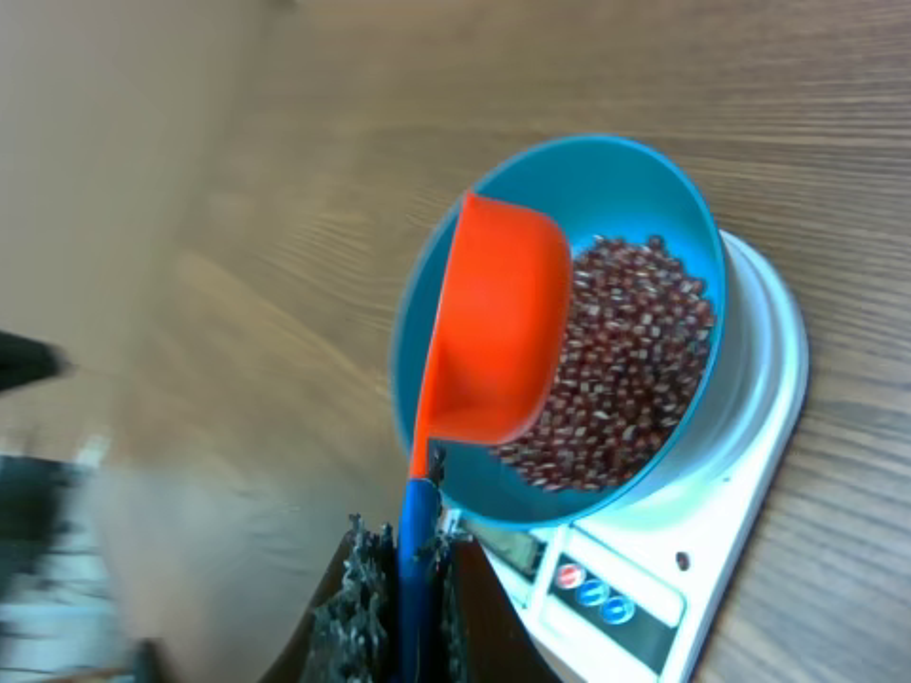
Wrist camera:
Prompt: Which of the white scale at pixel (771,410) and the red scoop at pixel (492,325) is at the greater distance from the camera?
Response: It would be the white scale.

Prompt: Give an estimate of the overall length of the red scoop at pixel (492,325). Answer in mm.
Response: That's around 57 mm.

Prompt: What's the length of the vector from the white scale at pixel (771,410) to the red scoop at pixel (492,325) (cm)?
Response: They're about 17.9 cm apart.

